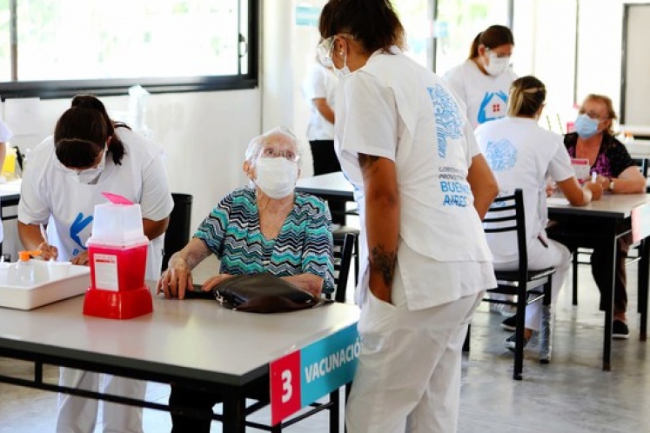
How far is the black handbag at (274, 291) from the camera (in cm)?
264.5
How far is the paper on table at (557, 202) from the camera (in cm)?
483.6
